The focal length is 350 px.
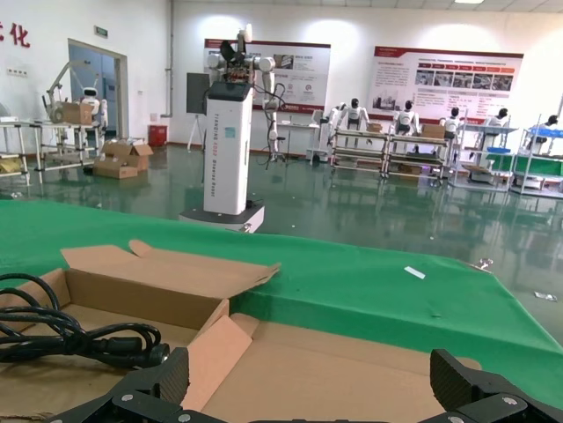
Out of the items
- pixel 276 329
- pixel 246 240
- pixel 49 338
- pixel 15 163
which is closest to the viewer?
pixel 49 338

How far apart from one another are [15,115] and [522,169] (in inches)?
290.46

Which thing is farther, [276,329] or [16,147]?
[16,147]

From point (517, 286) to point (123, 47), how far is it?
21.747 ft

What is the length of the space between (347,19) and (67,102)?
475.2 cm

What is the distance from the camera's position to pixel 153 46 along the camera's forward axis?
650.6 centimetres

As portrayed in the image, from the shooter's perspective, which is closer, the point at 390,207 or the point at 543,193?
the point at 390,207

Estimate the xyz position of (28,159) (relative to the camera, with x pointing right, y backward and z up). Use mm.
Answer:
(-3404, -4553, 716)

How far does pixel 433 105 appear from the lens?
620.2 cm

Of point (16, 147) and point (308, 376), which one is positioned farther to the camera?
point (16, 147)

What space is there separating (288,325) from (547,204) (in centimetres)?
591.5

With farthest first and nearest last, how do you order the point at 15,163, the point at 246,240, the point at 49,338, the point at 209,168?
the point at 15,163, the point at 209,168, the point at 246,240, the point at 49,338

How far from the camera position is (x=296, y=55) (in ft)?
20.783

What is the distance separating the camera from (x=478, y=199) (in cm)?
499.7

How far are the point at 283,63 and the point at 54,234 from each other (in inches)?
250.74

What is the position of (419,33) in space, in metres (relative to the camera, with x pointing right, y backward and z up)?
(2.377, -5.977, 3.142)

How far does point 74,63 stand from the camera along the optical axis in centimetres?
517.1

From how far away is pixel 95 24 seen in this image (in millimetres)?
5402

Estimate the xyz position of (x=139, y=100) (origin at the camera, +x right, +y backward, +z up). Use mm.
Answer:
(-2709, -6449, 2136)

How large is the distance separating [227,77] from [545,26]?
603.1 centimetres

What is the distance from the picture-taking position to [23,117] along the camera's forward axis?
183.58 inches

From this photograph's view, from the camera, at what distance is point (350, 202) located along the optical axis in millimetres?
4374

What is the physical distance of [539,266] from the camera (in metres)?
2.893
